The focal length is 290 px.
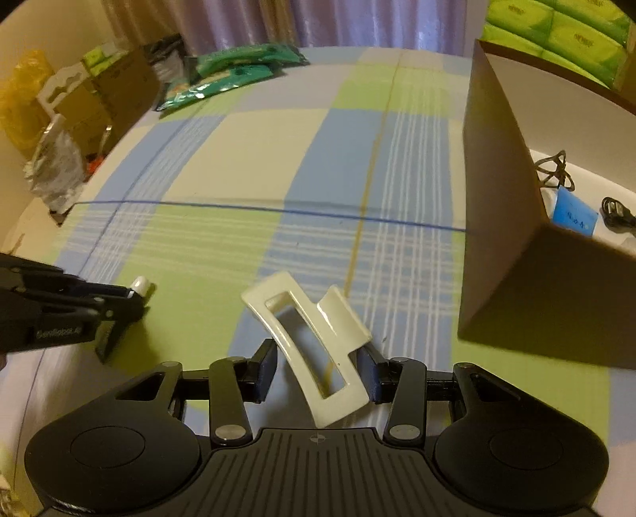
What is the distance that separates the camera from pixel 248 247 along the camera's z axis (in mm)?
239

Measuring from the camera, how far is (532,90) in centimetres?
19.0

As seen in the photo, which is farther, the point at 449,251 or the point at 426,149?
the point at 426,149

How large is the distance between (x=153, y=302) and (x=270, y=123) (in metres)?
0.248

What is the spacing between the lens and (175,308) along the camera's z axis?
217mm

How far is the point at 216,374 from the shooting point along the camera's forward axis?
0.087 meters

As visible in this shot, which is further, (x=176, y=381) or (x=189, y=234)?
(x=189, y=234)

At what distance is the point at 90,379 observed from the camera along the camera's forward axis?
0.191 meters

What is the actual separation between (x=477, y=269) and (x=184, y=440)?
17.0 centimetres

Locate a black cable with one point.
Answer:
(618, 212)

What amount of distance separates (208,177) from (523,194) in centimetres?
29.0

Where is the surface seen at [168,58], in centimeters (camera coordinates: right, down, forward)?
(-69.8, -102.6, 99.5)

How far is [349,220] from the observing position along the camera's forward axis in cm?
23.8

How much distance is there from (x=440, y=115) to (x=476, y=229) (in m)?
0.205

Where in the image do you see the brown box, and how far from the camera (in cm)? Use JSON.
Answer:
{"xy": [512, 222], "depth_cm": 11.0}

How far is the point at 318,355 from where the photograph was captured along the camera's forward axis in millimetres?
166

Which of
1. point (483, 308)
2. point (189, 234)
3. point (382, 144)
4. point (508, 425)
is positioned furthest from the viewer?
point (382, 144)

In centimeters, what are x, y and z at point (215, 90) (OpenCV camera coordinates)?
(-16.6, -30.3, 39.9)

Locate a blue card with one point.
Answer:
(574, 217)

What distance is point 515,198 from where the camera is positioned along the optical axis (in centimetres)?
10.9
